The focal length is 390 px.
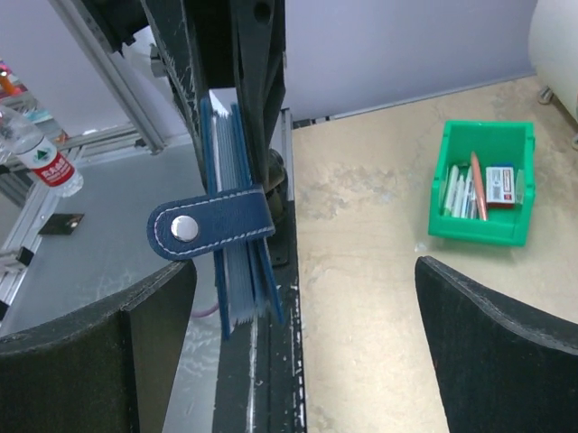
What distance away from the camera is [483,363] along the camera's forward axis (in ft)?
0.293

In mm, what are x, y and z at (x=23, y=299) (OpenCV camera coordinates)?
(-464, 145, 703)

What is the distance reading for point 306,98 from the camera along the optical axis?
0.823m

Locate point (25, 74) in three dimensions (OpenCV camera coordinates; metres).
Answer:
(-0.590, -0.319, 0.909)

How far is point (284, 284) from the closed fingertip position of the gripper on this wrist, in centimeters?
42.8

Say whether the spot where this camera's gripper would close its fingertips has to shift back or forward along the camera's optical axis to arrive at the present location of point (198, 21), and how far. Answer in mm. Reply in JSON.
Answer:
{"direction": "forward", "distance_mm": 41}

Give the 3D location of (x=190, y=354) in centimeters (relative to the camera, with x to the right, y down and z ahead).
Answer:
(-13.4, 18.7, 53.6)

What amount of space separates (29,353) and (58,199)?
0.917m

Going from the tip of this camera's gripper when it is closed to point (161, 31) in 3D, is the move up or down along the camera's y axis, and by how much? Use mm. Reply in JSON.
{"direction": "up", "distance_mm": 100}

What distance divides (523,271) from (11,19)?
1027 mm

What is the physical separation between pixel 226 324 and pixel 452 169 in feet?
1.755

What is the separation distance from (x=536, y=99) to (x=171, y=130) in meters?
0.721

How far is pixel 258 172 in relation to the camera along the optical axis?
19.4 centimetres

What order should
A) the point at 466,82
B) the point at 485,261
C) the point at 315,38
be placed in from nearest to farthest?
the point at 485,261 < the point at 315,38 < the point at 466,82

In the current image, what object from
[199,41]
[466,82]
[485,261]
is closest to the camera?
[199,41]

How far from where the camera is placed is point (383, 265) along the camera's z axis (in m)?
0.547

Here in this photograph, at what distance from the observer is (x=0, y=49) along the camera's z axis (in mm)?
864

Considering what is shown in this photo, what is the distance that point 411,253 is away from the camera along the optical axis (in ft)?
1.795

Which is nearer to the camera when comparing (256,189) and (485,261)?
(256,189)

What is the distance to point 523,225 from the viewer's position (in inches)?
18.47

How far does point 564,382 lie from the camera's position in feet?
0.197

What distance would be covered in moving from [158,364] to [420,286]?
0.299 ft

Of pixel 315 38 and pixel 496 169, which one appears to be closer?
pixel 496 169

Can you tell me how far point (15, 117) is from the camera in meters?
0.741

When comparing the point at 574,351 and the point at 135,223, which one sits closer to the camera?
the point at 574,351

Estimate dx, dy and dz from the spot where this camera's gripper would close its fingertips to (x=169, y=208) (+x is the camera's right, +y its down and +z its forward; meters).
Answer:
(-0.049, -0.020, -0.005)

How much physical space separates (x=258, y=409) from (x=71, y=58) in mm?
825
